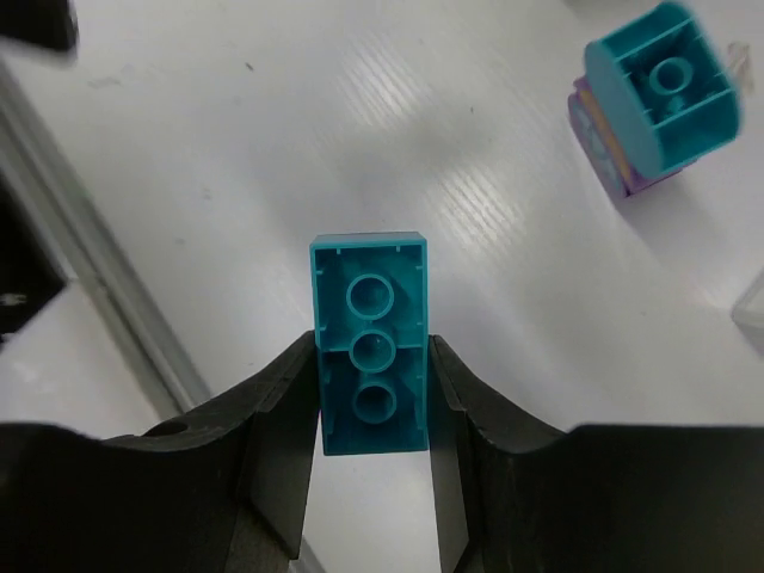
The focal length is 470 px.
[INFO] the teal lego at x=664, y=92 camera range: 17.5 centimetres.
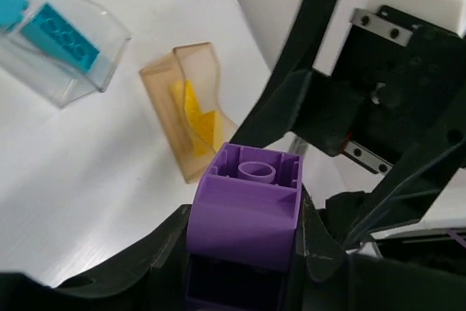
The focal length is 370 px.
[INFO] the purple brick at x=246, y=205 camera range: 11.3 centimetres.
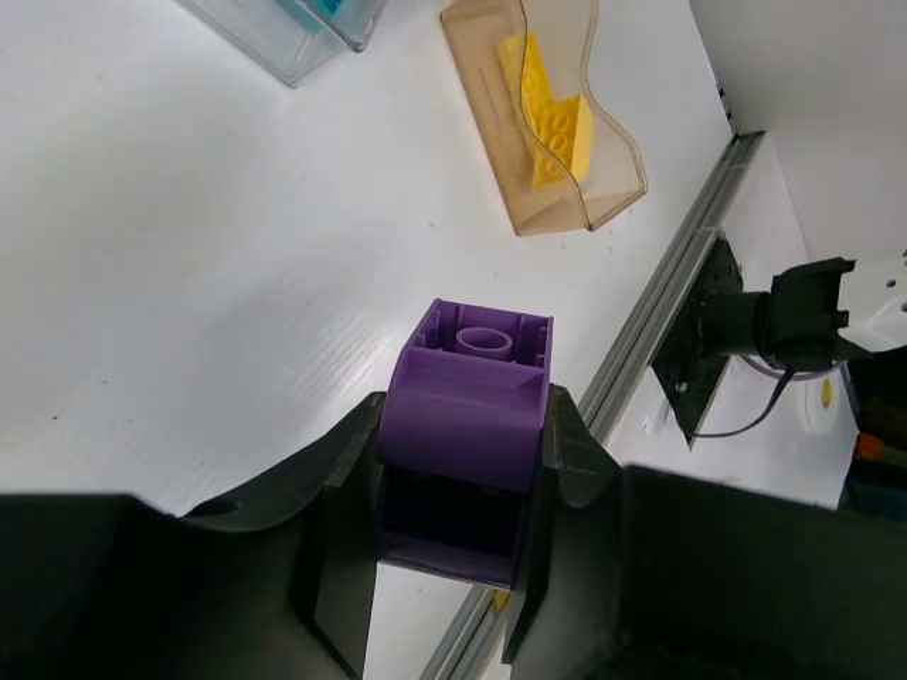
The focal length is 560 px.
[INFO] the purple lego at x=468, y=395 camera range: 11.3 centimetres.
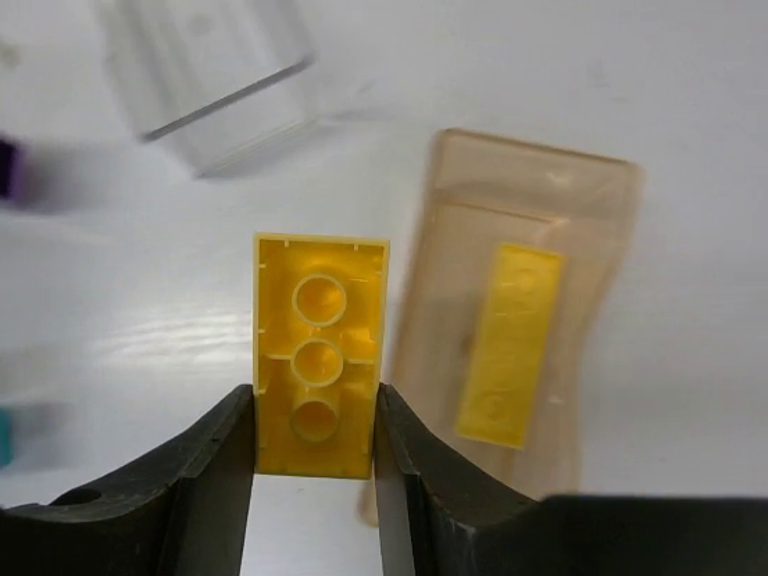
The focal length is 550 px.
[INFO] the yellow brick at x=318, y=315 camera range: 13.4 centimetres.
